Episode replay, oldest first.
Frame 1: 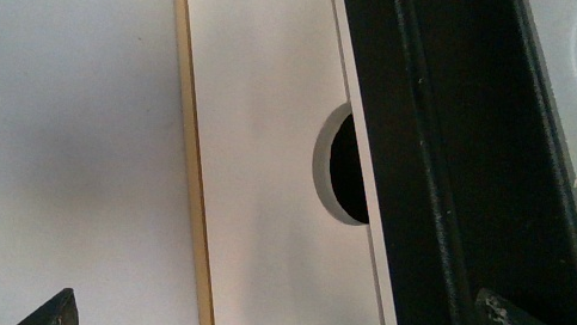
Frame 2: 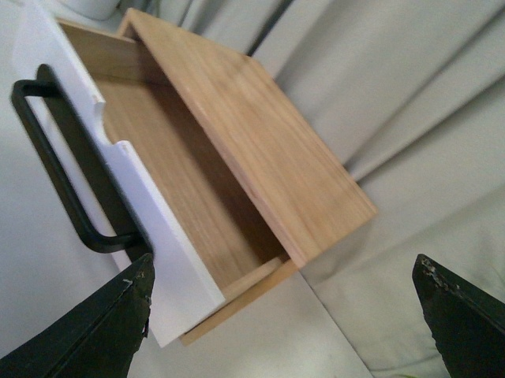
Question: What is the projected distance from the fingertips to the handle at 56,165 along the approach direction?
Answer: Approx. 0.129 meters.

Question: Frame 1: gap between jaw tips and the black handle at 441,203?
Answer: Approx. 0.040 meters.

